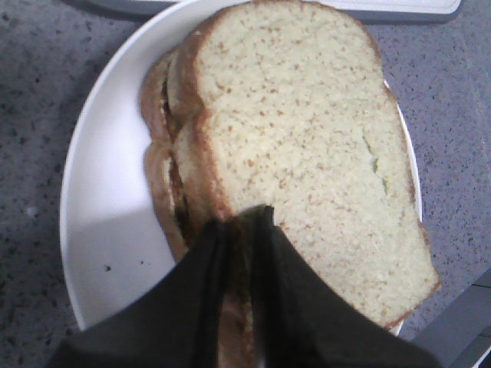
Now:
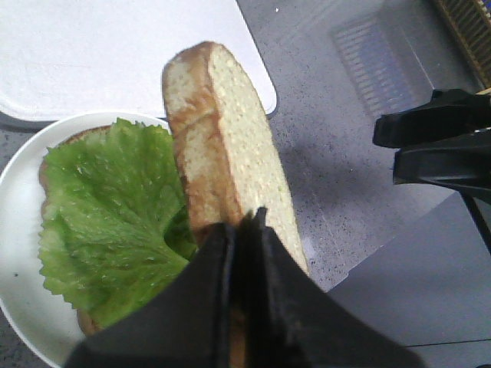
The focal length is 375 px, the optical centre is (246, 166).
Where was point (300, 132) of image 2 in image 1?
[479, 45]
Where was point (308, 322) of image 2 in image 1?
on the gripper
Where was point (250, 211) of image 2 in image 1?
moved
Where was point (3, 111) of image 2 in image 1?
out of view
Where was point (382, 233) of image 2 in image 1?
out of view
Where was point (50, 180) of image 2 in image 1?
[160, 116]
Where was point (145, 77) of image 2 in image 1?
out of view
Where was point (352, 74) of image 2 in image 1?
out of view
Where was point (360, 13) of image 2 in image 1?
out of view
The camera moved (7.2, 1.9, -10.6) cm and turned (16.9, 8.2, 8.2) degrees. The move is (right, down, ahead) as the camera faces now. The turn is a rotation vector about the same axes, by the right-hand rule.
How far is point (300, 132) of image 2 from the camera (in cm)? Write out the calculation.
Match in image 1: (479, 45)
Lens distortion: small
Without the rotation = (479, 45) rotated by (-16.9, -8.2, -8.2) degrees = (390, 139)
Disparity in x = 390 - 300 = 90 px
Pixels from centre = 390 - 246 = 144 px
Depth = (focal length * move right - pixels from centre * move ahead) / disparity = (375 * 7.2 - 144 * (-10.6)) / 90 = (2700 - (-1526.4)) / 90 = 4226.4 / 90 = 47.0 cm
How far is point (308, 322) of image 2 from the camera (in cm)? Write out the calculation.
Match in image 1: it moves with the camera, so can't triangulate
Depth: about 6.7 cm
